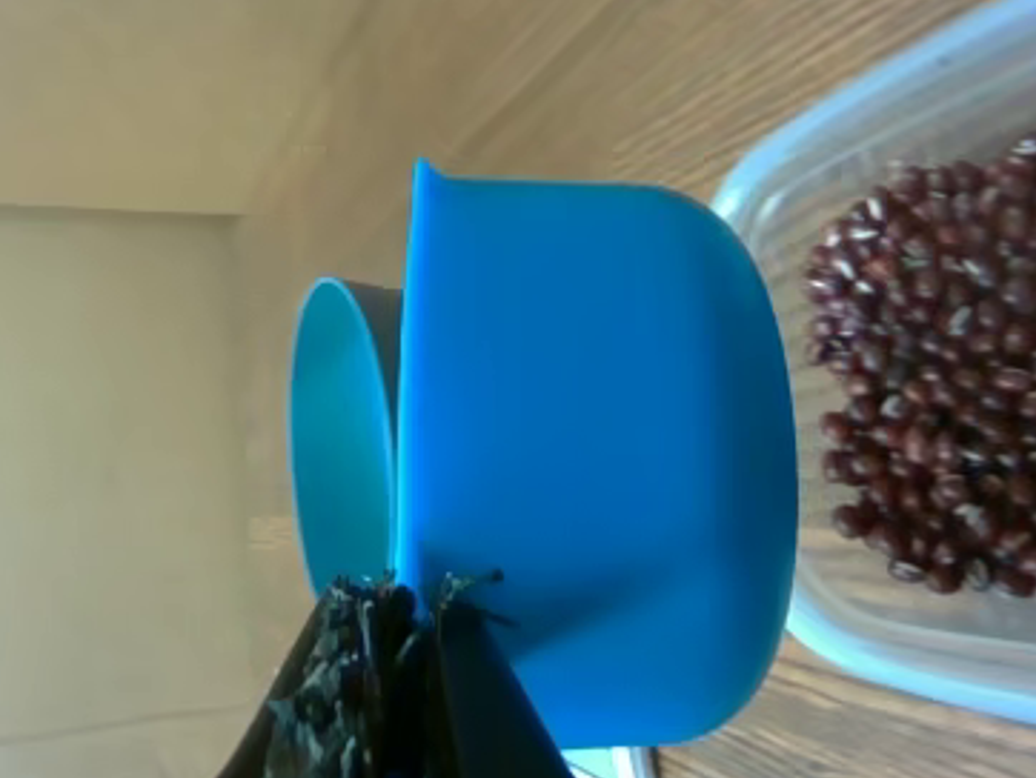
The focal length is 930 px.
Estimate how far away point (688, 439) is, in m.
0.10
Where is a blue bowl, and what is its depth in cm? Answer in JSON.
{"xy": [596, 456], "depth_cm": 10.0}
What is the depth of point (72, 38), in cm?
69.8
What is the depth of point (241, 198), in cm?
108.1
